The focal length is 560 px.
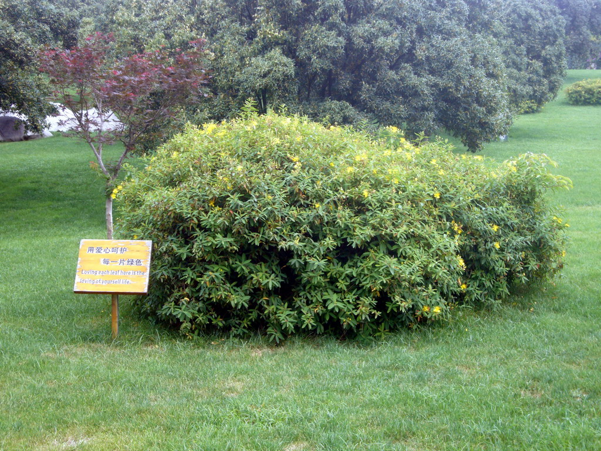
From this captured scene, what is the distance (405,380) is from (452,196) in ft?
8.41

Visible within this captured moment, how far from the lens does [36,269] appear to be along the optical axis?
27.3 ft

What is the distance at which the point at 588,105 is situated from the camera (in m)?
39.8

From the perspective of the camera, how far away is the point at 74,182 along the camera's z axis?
1777cm

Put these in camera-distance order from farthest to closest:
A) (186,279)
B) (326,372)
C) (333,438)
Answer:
(186,279), (326,372), (333,438)

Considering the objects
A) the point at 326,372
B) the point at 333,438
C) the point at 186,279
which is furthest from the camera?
the point at 186,279

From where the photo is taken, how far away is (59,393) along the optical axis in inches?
164

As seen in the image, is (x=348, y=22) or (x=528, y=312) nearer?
(x=528, y=312)

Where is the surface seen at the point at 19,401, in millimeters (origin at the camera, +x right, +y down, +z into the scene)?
(-2033, 1272, 4047)

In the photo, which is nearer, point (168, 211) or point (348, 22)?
point (168, 211)

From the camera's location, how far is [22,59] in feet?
42.1

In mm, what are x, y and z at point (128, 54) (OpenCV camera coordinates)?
(-3835, -3796, 12445)

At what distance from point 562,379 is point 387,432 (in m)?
1.61

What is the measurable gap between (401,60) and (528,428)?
1372 cm

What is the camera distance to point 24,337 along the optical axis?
5461 mm

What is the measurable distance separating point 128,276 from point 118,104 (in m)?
4.76

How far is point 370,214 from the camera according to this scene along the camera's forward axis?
217 inches

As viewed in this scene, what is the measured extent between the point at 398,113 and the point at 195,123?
5.36m

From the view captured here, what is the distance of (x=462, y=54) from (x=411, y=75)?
6.09ft

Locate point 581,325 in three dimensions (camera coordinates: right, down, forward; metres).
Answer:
(2.83, 1.00, 5.64)

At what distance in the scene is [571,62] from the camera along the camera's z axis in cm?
5853

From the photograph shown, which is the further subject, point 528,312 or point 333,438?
point 528,312

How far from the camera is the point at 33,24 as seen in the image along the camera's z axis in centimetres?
1410
